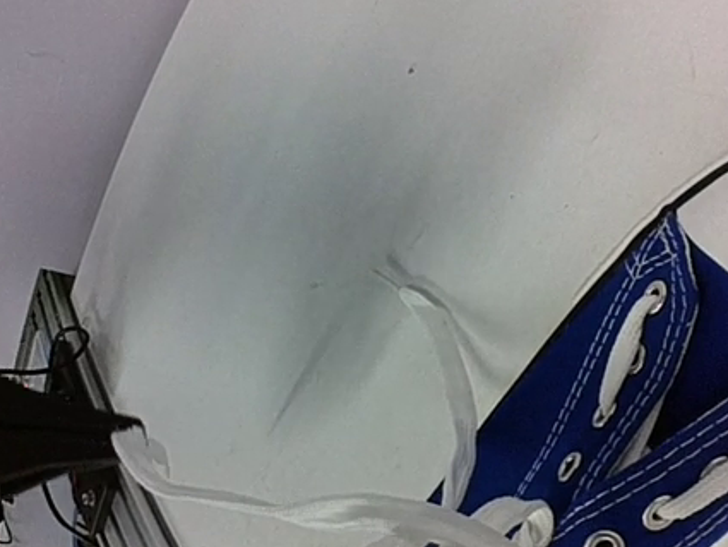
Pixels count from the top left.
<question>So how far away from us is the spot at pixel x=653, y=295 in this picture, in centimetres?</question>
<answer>14.5 centimetres</answer>
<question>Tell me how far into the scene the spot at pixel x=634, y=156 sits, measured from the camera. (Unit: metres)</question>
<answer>0.194 metres</answer>
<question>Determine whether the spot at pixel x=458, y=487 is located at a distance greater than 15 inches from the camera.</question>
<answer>nope</answer>
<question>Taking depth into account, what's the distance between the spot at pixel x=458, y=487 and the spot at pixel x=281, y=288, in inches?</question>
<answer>6.5 inches</answer>
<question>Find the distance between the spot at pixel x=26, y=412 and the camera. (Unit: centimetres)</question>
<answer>16.3 centimetres</answer>
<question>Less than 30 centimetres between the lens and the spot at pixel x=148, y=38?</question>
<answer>nope</answer>
